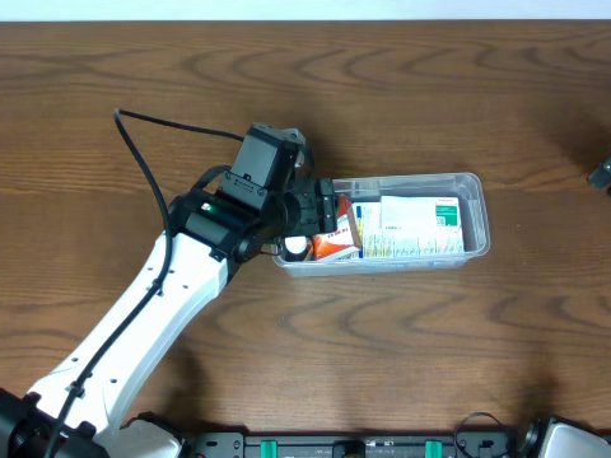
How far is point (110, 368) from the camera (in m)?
0.434
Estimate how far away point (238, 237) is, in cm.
51.7
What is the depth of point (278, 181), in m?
0.589
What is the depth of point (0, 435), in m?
0.400
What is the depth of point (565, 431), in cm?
65.4
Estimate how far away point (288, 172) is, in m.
0.594
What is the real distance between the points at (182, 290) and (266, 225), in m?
0.116
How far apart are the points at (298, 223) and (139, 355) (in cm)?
28.5
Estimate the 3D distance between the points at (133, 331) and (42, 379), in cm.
7.1
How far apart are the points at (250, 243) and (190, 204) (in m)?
0.065
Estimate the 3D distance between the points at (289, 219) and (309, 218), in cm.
3.3
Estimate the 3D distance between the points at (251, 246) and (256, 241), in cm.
1.1
